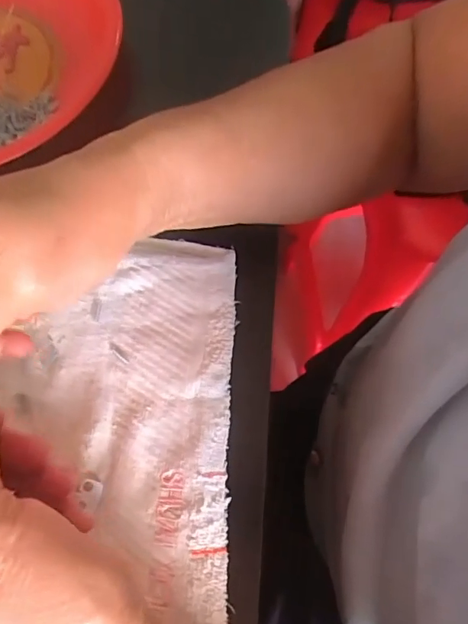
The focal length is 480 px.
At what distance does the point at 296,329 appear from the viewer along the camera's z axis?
117.4cm

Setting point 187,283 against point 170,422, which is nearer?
point 170,422

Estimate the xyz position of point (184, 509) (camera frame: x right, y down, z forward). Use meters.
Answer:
(-0.025, 0.099, 0.228)

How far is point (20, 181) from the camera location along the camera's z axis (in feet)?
0.573

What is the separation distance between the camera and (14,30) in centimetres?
38.5

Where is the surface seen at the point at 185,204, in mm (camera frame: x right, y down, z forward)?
(-24, -48, 235)

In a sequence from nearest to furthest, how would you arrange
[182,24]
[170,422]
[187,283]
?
[170,422] → [187,283] → [182,24]

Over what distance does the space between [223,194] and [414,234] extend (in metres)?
0.458

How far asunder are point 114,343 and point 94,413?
42 mm

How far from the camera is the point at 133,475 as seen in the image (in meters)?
0.239

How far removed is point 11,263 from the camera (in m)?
0.165

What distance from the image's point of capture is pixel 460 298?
9.46 inches

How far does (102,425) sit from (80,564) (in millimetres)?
103

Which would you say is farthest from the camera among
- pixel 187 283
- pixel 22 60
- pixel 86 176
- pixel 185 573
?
pixel 22 60

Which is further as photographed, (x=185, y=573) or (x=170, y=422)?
(x=170, y=422)

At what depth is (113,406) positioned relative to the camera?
0.255 metres

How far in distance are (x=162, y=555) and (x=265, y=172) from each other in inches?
7.70

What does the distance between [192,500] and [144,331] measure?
99mm

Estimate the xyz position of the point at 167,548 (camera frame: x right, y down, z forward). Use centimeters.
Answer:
(-3.3, 11.7, 22.1)

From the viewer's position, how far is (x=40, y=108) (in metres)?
0.348

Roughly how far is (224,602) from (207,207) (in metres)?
0.190

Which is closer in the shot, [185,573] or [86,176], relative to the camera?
[86,176]

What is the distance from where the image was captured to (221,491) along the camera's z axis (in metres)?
0.234
